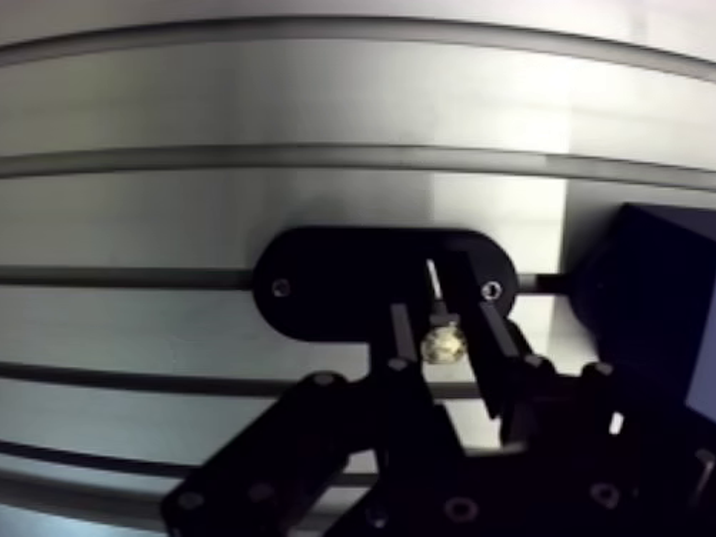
How far back from the lens is the surface at (x=290, y=139) (centimetres)? Its depth is about 20.3 cm.
How far back from the lens is the black oval holder located at (x=316, y=279) (centimetres)? Its depth is about 20.8 cm.
How far back from the lens is the counter located at (x=172, y=186) (centimetres)? Its depth is about 20.7 cm.
How far back from the lens is the surface at (x=240, y=202) (centimetres)? Its depth is about 21.0 cm.
How far back from the lens is the surface at (x=553, y=157) (centimetres)? Its depth is about 21.3 cm.
How far back from the lens is the surface at (x=482, y=196) (centimetres)? Its depth is about 21.2 cm.
